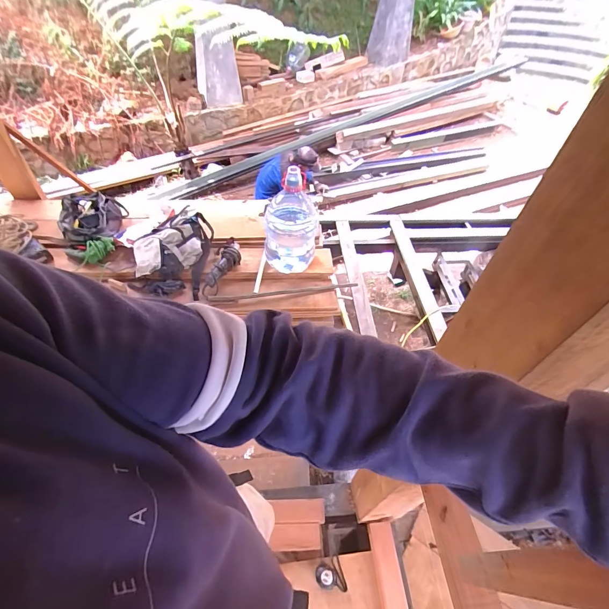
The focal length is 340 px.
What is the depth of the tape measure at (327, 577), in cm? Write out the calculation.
Endpoints: (325, 562), (325, 589)
Actual size ≈ 8.2 cm
Size in pixels = 589 − 562 = 27 px
Distance = focal length × actual size ÷ size in pixels = 340 × 8.2 ÷ 27 = 103.3 cm
